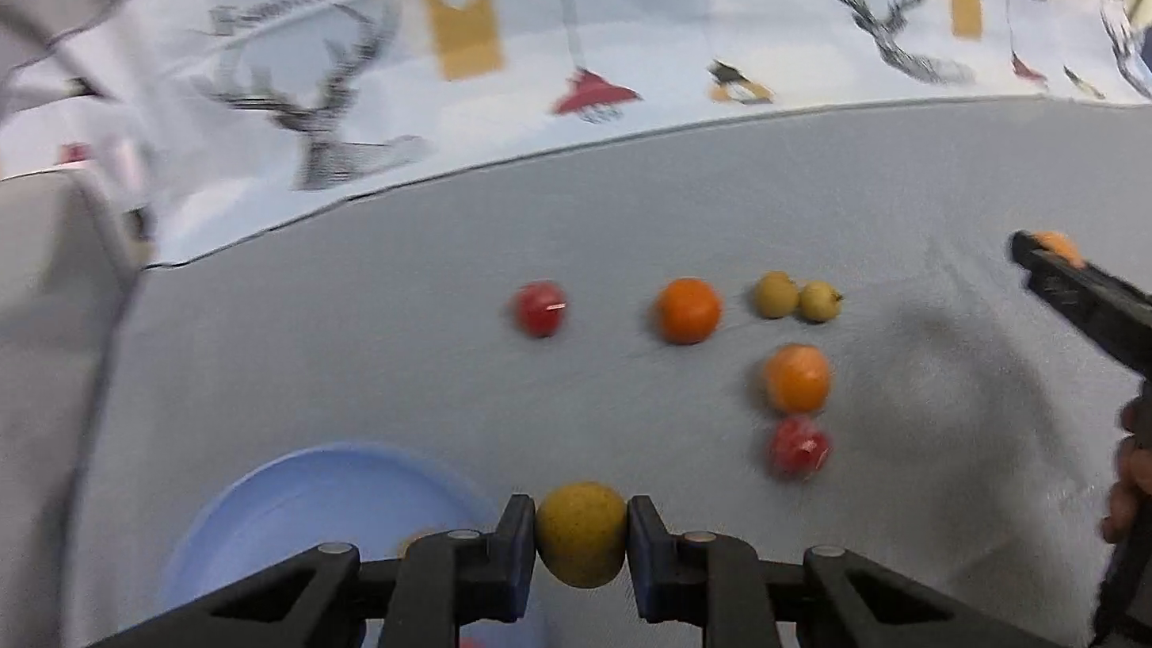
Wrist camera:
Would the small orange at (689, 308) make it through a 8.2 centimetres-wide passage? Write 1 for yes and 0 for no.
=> 1
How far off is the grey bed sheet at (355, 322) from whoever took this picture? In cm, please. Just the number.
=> 36.9
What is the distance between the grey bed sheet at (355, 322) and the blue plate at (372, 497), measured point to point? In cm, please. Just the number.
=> 13.6
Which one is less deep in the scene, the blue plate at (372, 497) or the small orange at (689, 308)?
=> blue plate
